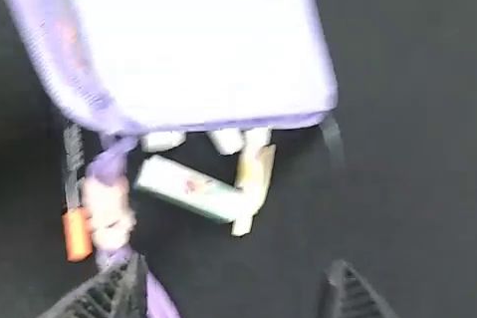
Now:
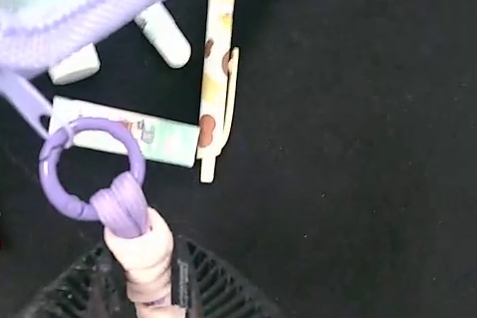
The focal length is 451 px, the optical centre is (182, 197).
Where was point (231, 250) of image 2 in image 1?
[257, 290]
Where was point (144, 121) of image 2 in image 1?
[207, 180]
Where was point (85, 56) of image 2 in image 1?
[171, 132]
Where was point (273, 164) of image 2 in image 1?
[292, 228]
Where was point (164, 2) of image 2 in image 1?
hidden
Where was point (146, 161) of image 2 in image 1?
[201, 212]
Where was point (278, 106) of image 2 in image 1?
[297, 187]
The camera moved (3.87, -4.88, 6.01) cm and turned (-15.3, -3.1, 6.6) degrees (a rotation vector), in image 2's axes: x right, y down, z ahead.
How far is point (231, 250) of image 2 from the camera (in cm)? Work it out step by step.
Match in image 1: (257, 290)
Lens distortion: small
Without the rotation = (257, 290) rotated by (15.3, 3.1, -6.6) degrees = (284, 158)
Disparity in y = 158 − 250 = -92 px
Pixels from centre = 158 − 197 = -39 px
Depth = (focal length × move down − pixels from centre × move ahead) ÷ disparity = (451 × (-4.88) − (-39) × 6.01) ÷ (-92) = (-2200.88 − (-234.39)) ÷ (-92) = -1966.49 ÷ (-92) = 21.4 cm
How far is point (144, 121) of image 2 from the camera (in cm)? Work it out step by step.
Match in image 1: (207, 180)
Lens distortion: small
Without the rotation = (207, 180) rotated by (15.3, 3.1, -6.6) degrees = (224, 51)
Disparity in x = 224 − 144 = 80 px
Pixels from centre = 224 − 182 = 42 px
Depth = (focal length × move right − pixels from centre × move ahead) ÷ disparity = (451 × 3.87 − 42 × 6.01) ÷ 80 = (1745.37 − 252.42) ÷ 80 = 1492.95 ÷ 80 = 18.7 cm
